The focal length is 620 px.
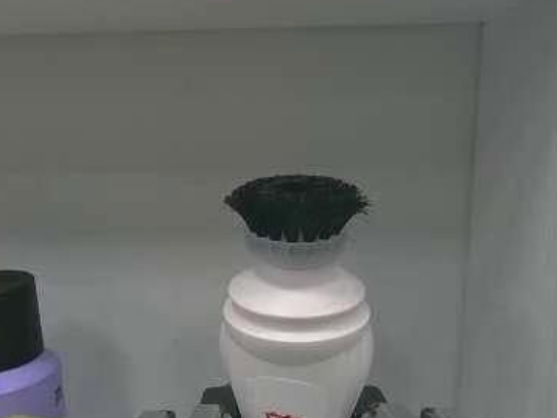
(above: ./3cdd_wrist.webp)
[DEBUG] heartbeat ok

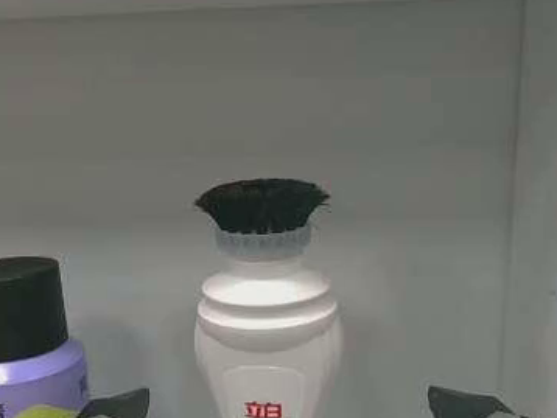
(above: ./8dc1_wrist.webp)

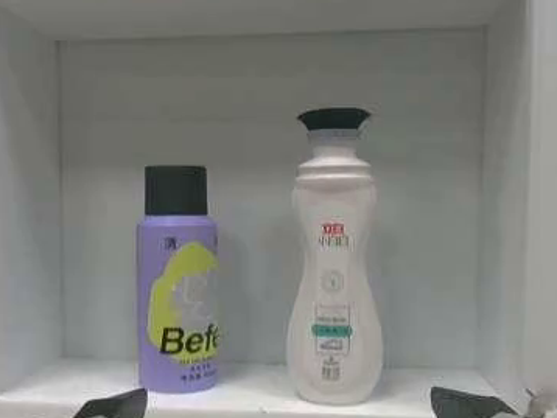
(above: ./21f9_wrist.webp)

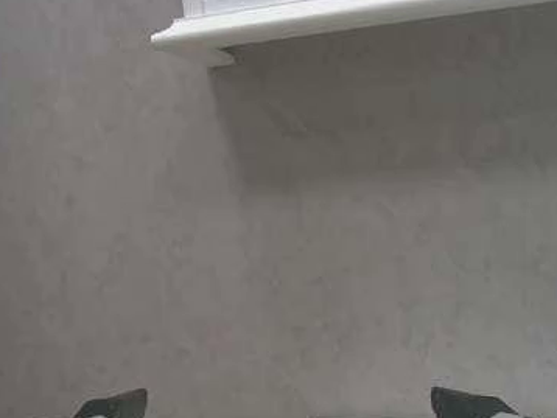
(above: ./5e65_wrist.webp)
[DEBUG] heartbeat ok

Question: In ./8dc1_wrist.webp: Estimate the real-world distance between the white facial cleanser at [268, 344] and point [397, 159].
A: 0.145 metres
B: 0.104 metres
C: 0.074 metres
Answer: B

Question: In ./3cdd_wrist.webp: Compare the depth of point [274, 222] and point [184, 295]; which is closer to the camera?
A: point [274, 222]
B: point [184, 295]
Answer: A

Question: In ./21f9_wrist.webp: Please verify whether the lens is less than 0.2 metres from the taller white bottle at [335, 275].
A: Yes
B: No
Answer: B

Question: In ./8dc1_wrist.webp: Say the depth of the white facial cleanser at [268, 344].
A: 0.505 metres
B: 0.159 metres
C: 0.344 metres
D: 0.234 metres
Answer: B

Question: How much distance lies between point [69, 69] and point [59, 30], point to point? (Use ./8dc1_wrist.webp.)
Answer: 0.014 metres

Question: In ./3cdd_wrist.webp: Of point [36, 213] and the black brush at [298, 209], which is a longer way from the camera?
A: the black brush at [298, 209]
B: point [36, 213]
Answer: B

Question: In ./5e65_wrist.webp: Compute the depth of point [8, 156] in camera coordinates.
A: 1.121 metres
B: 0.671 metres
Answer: B

